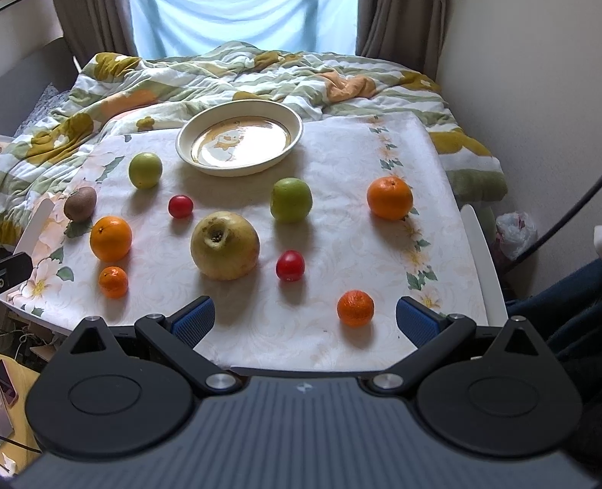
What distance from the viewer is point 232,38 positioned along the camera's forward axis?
1.257 meters

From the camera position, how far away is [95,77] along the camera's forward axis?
83.3 centimetres

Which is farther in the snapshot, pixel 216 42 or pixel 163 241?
pixel 216 42

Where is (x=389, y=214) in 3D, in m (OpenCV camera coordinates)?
(0.106, -0.035, 0.328)

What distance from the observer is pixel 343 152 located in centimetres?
42.1

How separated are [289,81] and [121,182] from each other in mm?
792

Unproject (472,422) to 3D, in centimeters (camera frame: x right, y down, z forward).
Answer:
(3.2, 3.5, 3.9)

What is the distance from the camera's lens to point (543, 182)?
22.85 inches

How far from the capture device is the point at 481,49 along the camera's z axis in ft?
2.394

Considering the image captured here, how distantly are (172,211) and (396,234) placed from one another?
0.278m

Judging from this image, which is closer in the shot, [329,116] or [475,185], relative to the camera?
[475,185]

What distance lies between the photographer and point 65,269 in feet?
0.961

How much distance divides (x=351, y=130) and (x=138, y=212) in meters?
0.365

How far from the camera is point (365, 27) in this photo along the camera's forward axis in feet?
3.666

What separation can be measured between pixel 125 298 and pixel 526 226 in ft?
3.094

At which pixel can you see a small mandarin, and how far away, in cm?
(355, 308), 25.5 cm

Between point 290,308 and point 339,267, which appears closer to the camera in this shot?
point 290,308

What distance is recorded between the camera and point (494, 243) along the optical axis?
696 millimetres
